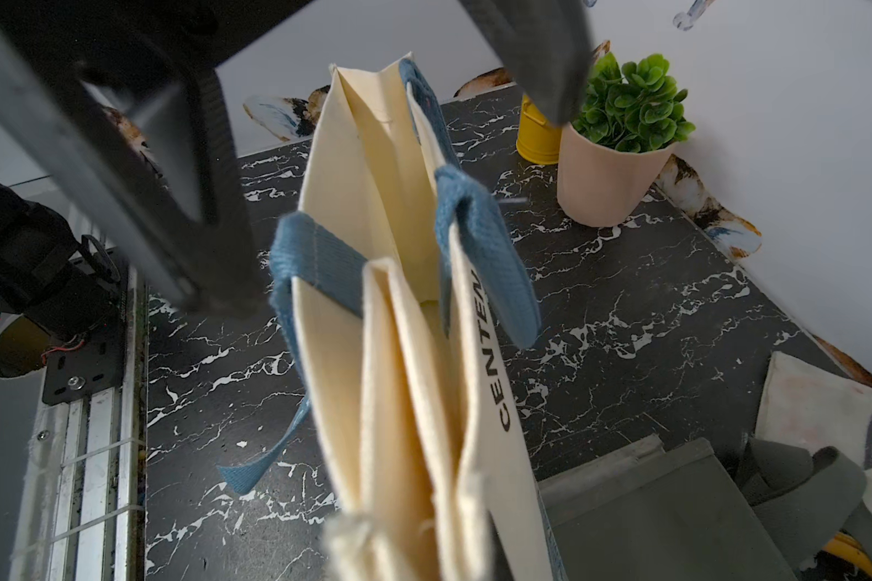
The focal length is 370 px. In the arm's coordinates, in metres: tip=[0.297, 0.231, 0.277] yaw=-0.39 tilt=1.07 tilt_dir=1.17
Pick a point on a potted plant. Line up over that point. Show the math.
Potted plant: pixel (616, 170)
Going straight down, the gripper lands at: (461, 573)
Error right in the image ≈ 0.168 m
Error up in the image ≈ 0.352 m
Image right, in the arm's axes = (cos(yaw), sin(yaw)) = (cos(-0.39), sin(-0.39)) = (0.925, -0.380)
Image up, in the arm's axes = (-sin(yaw), cos(yaw)) = (0.380, 0.925)
Move = error right · image right + error up · image up = 0.168 · (0.925, -0.380) + 0.352 · (0.380, 0.925) = (0.289, 0.262) m
New position = tip + move = (0.297, 0.231) + (0.289, 0.262) = (0.586, 0.493) m
Length of the move = √(0.289² + 0.262²) = 0.390 m
Already lined up (within 0.02 m)? 0.390 ≥ 0.02, so no
